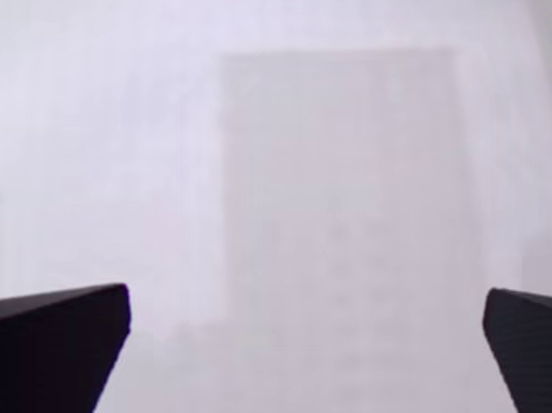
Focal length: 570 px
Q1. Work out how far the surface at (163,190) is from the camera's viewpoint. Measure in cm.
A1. I'd say 66.5 cm.

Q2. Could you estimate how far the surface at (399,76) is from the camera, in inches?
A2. About 27.7 in.

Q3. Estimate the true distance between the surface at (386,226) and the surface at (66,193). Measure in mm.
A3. 387 mm

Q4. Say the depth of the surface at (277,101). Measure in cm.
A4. It's 69.2 cm away.

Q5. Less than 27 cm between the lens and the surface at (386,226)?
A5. no

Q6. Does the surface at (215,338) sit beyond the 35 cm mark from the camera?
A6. yes

